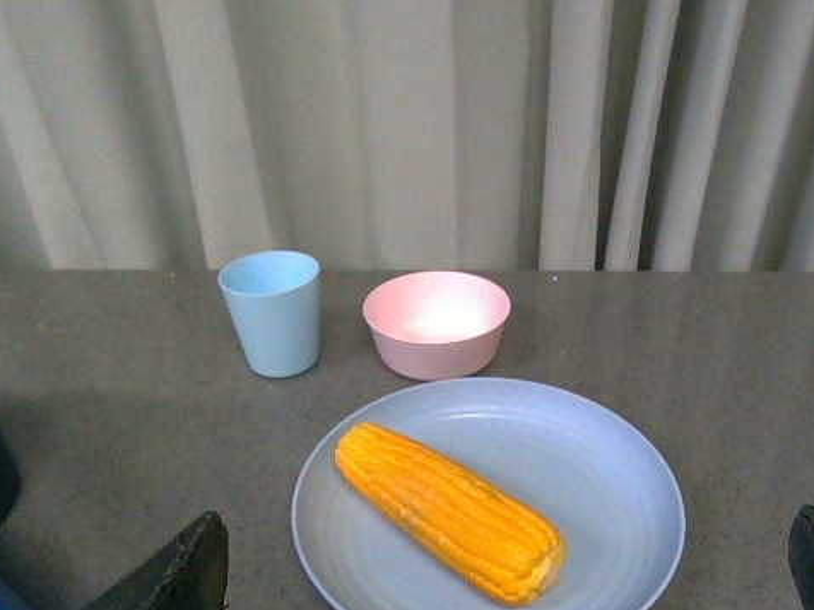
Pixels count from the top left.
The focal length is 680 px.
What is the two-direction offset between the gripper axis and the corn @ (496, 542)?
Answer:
Right: 1.5 cm, down: 18.0 cm.
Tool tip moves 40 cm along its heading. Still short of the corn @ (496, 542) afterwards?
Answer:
No.
